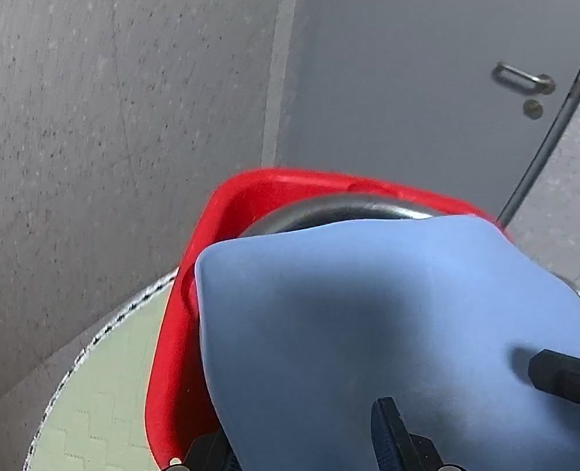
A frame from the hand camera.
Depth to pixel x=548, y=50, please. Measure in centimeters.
About 60.4 cm.
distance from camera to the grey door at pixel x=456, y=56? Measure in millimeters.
The depth is 821 mm.
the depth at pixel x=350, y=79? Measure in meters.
It's about 1.149 m away.
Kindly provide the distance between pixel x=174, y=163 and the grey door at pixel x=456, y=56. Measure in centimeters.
My estimate is 87.1 cm.
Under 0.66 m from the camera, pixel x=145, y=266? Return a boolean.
False
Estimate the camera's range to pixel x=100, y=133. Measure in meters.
Approximately 0.840 m.
